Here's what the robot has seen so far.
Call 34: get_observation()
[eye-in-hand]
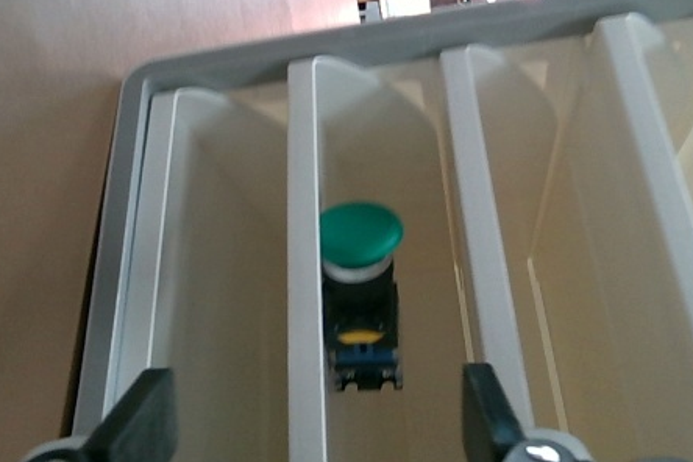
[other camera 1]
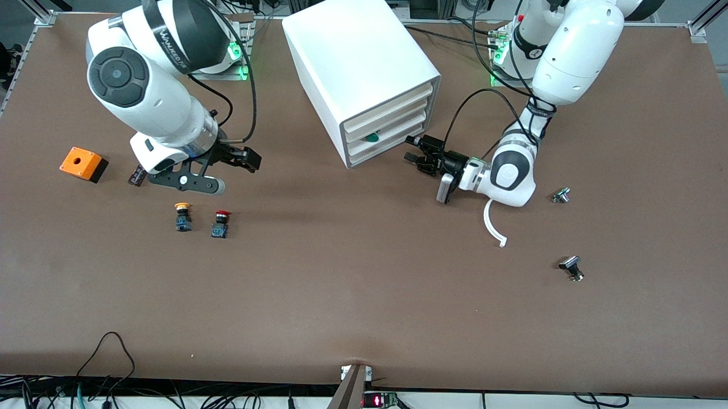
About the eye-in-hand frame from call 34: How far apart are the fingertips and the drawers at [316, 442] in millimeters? 44 millimeters.
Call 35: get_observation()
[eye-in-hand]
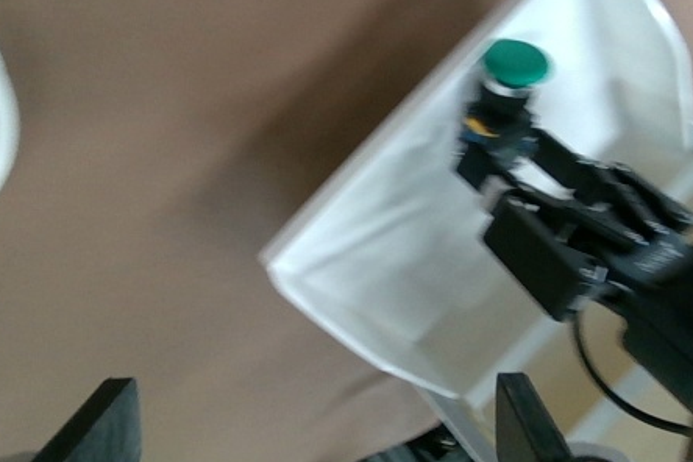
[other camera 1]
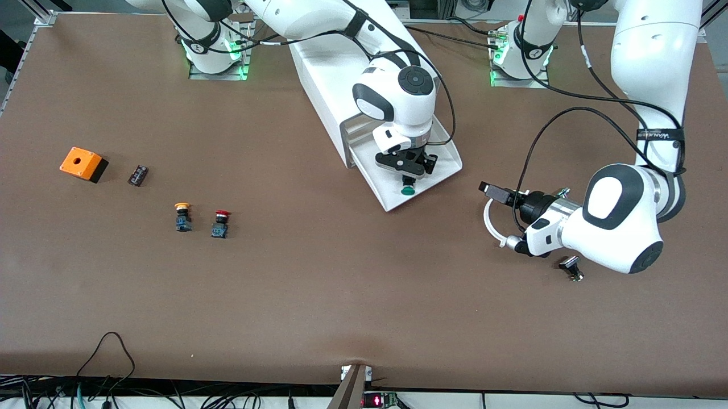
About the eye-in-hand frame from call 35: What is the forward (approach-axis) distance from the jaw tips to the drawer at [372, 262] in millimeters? Estimated 245 millimeters.
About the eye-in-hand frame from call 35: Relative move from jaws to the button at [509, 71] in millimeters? 90 millimeters to the right, 95 millimeters up and 169 millimeters forward, gripper frame.
